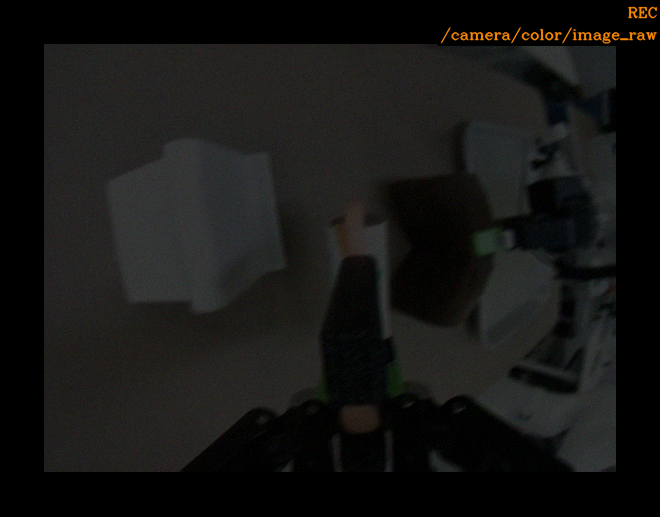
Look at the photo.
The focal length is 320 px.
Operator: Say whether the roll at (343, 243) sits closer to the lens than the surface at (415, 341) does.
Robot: yes
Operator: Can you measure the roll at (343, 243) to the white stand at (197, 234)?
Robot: 9.3 centimeters
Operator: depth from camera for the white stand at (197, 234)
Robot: 18.5 centimeters
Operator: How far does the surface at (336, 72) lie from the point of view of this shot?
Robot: 32.1 centimeters
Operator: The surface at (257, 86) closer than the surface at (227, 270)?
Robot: no
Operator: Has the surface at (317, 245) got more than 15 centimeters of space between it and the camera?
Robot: yes
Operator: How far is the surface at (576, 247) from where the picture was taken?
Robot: 27.9 centimeters
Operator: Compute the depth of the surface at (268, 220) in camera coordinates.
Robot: 28.3 centimeters
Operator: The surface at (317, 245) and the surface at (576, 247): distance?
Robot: 28.2 centimeters
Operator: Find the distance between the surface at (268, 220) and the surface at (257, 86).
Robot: 13.5 centimeters
